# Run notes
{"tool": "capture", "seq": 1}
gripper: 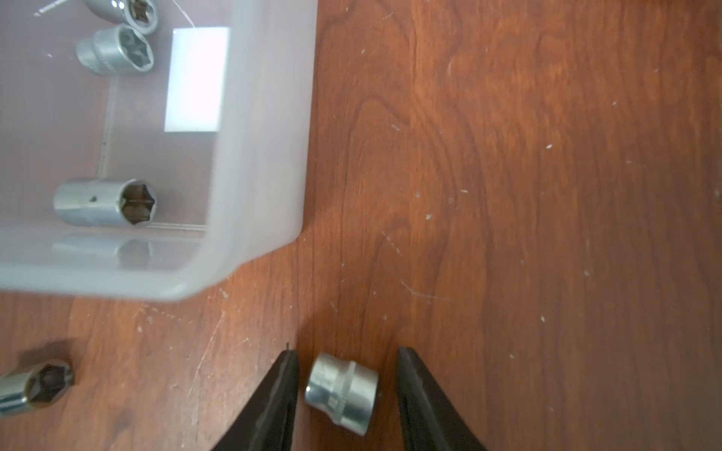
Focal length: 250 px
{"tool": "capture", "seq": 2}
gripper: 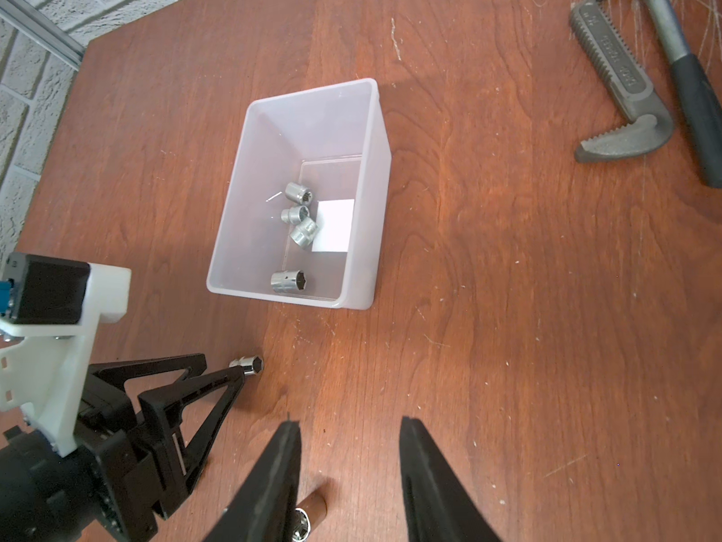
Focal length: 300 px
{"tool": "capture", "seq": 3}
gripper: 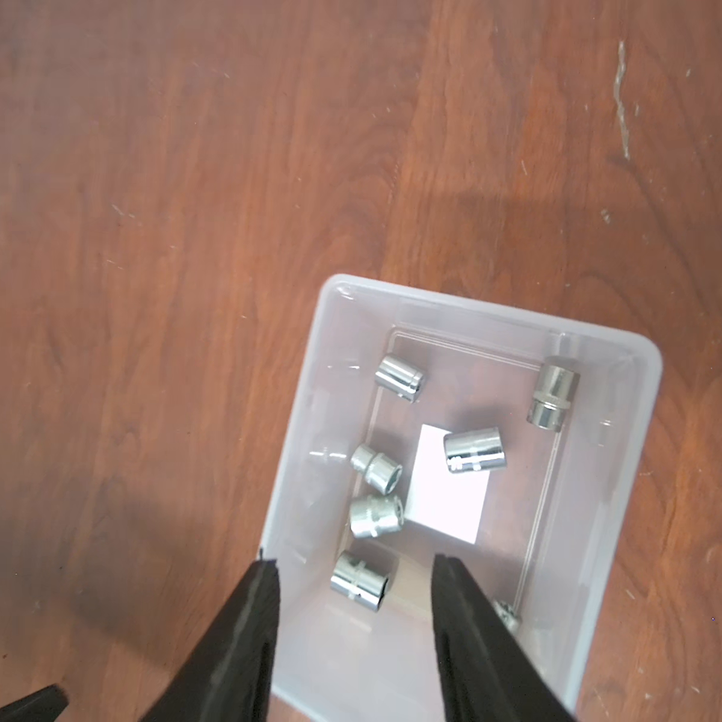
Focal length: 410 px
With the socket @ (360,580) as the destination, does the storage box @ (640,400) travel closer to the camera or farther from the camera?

Farther

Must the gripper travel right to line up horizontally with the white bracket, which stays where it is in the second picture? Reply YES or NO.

NO

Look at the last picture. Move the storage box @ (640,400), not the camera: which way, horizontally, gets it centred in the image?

Left

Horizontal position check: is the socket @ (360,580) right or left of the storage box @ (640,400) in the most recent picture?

Left

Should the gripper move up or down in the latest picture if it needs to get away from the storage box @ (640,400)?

Down

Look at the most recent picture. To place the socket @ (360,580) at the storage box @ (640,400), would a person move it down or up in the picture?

Up

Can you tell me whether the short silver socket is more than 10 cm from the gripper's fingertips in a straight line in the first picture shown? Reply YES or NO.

YES

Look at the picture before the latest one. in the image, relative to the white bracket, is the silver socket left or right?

Right

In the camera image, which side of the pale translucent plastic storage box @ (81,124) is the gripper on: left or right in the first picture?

Right

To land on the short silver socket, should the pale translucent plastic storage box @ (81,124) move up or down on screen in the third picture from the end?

Up

